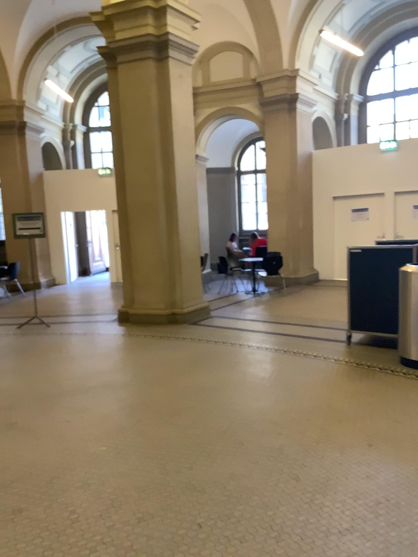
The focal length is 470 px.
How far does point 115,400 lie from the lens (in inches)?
162

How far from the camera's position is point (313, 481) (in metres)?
2.76

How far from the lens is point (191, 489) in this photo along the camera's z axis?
107 inches

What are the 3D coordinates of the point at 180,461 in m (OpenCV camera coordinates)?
(-0.18, 1.23, 3.04)

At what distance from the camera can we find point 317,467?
2.90 meters

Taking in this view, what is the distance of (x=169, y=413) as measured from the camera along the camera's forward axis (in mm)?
3799

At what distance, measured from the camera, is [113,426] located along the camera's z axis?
3.60 meters

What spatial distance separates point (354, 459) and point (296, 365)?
1.88 m

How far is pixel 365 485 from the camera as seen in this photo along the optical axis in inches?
106

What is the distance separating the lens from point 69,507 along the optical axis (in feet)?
8.57

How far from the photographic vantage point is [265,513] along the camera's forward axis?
2.48 meters

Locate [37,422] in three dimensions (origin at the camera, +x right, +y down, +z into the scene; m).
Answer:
(-1.37, 1.20, 3.74)

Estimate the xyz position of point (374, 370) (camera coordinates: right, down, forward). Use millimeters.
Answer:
(1636, 959, 4602)

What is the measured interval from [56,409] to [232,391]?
1.53m

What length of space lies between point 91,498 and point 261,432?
127cm
